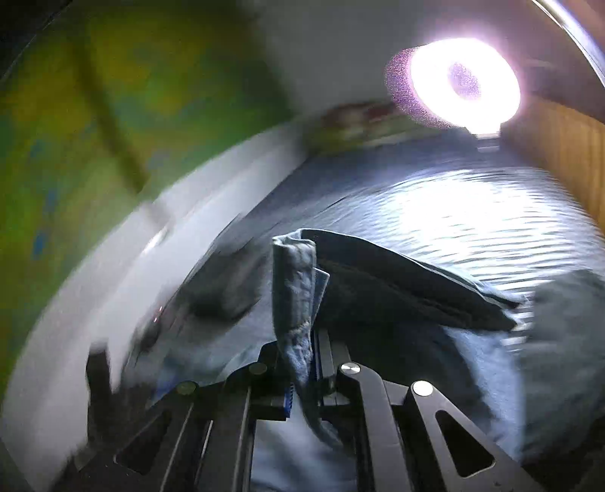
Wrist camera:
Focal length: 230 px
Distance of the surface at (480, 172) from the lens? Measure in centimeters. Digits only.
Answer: 57.5
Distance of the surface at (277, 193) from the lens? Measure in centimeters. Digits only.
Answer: 126.9
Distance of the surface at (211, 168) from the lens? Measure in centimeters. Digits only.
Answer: 100.3
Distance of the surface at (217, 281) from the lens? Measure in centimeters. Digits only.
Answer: 55.7
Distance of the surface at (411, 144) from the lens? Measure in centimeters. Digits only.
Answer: 105.4
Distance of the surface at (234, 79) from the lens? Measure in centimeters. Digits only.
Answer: 107.0
